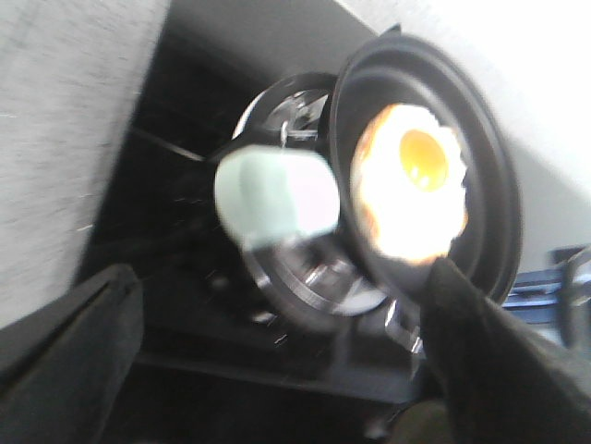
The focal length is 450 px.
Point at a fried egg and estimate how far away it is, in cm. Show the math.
Location: (407, 166)
Edge pixels: (405, 104), (411, 262)
Span in the image = √((411 − 405)² + (262 − 104)²) = 158 px
Actual span ≈ 9.7 cm
Depth = focal length × actual span / span in the image = 450 × 9.7 / 158 = 27.6 cm
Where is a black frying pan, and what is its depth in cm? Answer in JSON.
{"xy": [397, 68], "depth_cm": 27.4}
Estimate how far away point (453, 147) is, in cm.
30.1
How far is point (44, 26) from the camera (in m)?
0.232
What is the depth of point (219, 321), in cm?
25.0
